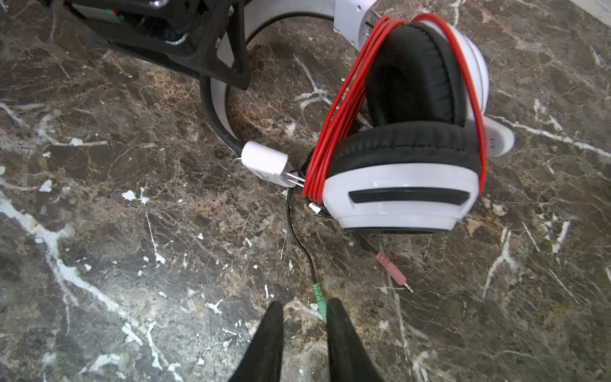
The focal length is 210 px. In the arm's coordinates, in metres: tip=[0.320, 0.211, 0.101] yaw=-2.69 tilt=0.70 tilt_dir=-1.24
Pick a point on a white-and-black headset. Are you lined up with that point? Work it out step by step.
White-and-black headset: at (403, 184)
Going straight down, the gripper lands at: (292, 278)
Gap right in the picture ~ 0.051 m
Gap up in the picture ~ 0.053 m
Picture right, in the arm's axes = (cos(yaw), sin(yaw)) = (cos(-2.69), sin(-2.69)) = (-0.900, -0.436)
Picture up, in the arm's axes = (-sin(yaw), cos(yaw)) = (0.436, -0.900)
Move = gap right * picture right + gap up * picture up = 0.051 * (-0.900, -0.436) + 0.053 * (0.436, -0.900) = (-0.023, -0.070) m
Goal = tip + move = (0.320, 0.211) + (-0.023, -0.070) = (0.297, 0.141) m
Length of the move = sqrt((-0.023)**2 + (-0.070)**2) = 0.074 m
Lined up (within 0.02 m)? 0.074 >= 0.02, so no
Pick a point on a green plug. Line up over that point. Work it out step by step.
Green plug: at (318, 292)
Going straight down, the gripper lands at: (292, 278)
Gap right in the picture ~ 0.022 m
Gap up in the picture ~ -0.012 m
Picture right, in the arm's axes = (cos(yaw), sin(yaw)) = (cos(-2.69), sin(-2.69)) = (-0.900, -0.436)
Picture up, in the arm's axes = (-sin(yaw), cos(yaw)) = (0.436, -0.900)
Move = gap right * picture right + gap up * picture up = 0.022 * (-0.900, -0.436) + (-0.012) * (0.436, -0.900) = (-0.025, 0.001) m
Goal = tip + move = (0.320, 0.211) + (-0.025, 0.001) = (0.295, 0.212) m
Length of the move = sqrt((-0.025)**2 + 0.001**2) = 0.025 m
Lined up already (within 0.02 m)? 0.025 >= 0.02, so no
